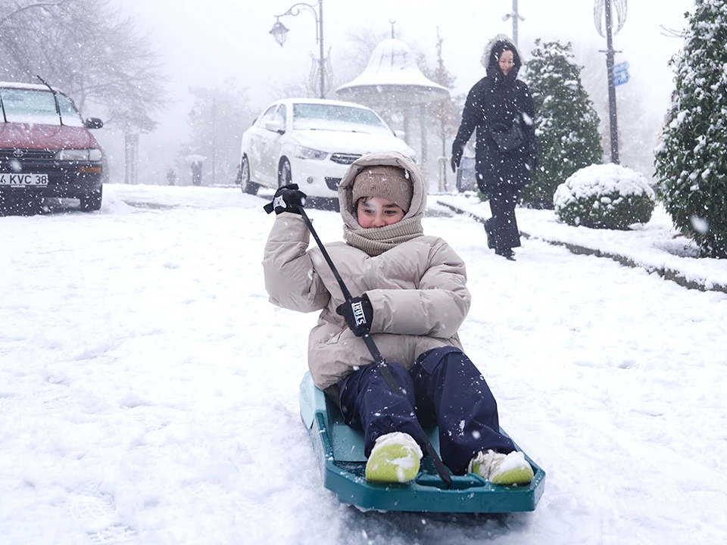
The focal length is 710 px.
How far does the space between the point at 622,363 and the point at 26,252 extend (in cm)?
530

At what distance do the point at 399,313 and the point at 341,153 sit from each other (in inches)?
301

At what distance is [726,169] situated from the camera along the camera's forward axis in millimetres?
5826

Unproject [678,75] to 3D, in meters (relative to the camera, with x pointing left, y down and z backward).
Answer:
(-2.85, -1.78, -6.41)

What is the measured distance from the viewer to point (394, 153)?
9.81 feet

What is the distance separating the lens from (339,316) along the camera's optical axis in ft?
9.27

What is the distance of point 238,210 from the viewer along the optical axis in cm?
1037

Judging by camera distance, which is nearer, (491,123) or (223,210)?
(491,123)

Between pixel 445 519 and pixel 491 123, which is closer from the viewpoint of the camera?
pixel 445 519

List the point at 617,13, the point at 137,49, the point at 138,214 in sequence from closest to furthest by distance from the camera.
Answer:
1. the point at 138,214
2. the point at 617,13
3. the point at 137,49

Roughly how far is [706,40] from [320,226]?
4401mm

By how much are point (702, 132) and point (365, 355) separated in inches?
188

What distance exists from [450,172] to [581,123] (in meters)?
28.1

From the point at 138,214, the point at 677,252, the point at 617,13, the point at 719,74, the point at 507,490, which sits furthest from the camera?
the point at 617,13

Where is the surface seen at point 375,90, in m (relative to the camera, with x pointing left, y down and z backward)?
(-0.42, -6.25, -24.20)

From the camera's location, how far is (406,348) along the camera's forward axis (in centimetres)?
270

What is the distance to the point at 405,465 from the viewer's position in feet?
6.55

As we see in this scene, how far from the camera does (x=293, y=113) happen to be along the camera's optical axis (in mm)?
11427

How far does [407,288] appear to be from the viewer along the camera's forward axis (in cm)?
287

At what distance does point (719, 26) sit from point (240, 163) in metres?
9.46

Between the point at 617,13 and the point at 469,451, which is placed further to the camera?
the point at 617,13

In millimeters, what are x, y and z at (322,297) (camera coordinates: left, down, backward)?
(167, 104, -2892)

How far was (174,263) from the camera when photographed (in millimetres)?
6362
